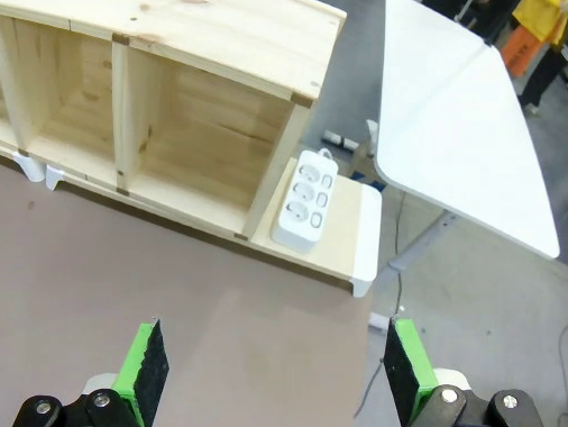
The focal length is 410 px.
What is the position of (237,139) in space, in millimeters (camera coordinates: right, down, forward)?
(-77, -123, 674)

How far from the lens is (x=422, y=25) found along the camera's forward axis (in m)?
1.50

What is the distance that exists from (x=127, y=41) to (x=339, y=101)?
245.3 centimetres

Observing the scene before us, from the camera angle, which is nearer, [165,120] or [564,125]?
[165,120]

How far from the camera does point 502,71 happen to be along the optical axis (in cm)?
150.8

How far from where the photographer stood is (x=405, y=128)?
1027mm

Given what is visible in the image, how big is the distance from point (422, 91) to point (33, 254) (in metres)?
1.11

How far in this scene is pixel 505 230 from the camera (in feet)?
3.03

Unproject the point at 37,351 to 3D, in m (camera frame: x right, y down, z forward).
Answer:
(-0.336, 0.189, 0.466)

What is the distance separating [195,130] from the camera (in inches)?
26.11

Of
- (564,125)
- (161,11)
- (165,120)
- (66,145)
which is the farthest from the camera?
(564,125)

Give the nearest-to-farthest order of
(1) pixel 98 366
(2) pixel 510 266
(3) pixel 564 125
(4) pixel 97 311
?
(1) pixel 98 366 < (4) pixel 97 311 < (2) pixel 510 266 < (3) pixel 564 125

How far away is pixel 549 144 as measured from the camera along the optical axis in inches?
129.25

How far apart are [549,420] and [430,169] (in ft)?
5.80

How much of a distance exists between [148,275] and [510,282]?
2.18m

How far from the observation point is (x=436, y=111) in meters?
1.13

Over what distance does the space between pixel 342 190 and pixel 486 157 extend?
60.6 cm

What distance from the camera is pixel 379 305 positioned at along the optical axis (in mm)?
1773

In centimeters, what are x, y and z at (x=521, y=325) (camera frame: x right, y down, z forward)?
(133.6, 61.7, 196.3)

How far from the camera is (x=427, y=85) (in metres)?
1.20

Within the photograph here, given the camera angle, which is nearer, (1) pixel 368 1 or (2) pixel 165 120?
(2) pixel 165 120

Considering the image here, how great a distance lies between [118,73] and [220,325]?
370 millimetres

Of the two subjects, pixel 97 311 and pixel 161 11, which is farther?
pixel 97 311
